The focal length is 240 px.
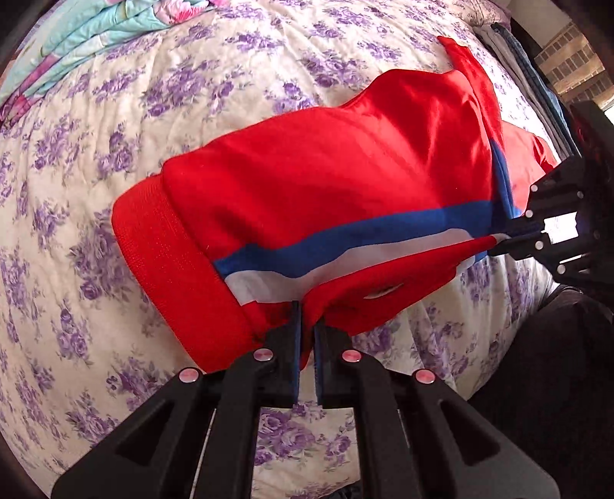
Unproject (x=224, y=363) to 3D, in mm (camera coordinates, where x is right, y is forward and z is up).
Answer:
(-38, 99, -53)

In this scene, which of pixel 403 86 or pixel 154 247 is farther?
pixel 403 86

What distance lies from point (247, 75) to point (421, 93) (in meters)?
0.157

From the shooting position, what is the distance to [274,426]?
125 mm

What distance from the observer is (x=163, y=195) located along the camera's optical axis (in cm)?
9.9

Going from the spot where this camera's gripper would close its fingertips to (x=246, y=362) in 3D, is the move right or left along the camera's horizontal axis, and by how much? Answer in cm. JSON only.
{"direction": "left", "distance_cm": 2.0}

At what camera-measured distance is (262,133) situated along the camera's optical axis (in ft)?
0.412

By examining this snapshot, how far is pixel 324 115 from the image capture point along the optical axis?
0.143 m

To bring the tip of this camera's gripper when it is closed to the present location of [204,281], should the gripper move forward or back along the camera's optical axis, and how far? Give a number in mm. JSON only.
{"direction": "back", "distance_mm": 30}

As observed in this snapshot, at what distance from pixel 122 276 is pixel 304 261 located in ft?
0.400

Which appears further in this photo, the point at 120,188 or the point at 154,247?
the point at 120,188

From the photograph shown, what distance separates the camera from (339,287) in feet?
0.392

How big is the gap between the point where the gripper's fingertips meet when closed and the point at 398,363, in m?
0.085

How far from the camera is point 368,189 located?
0.137m

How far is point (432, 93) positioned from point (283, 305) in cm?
22.9

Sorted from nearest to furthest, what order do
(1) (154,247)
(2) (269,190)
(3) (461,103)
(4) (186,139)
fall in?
(1) (154,247) → (2) (269,190) → (4) (186,139) → (3) (461,103)

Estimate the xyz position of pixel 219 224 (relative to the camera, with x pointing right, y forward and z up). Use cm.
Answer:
(-4.1, 10.7, 1.3)

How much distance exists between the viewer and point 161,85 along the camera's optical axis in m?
0.143

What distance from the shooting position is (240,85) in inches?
6.02

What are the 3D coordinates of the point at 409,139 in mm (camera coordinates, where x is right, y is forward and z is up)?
(88, 168, 95)

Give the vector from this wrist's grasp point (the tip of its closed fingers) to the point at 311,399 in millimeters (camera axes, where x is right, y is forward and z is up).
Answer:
(4, 1, -60)

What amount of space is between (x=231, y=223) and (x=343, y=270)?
0.064 m

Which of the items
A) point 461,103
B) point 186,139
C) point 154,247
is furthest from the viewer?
point 461,103

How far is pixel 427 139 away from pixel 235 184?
0.535 feet

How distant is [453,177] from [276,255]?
0.546 ft

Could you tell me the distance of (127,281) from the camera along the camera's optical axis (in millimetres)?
123

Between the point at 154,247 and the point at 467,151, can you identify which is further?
the point at 467,151
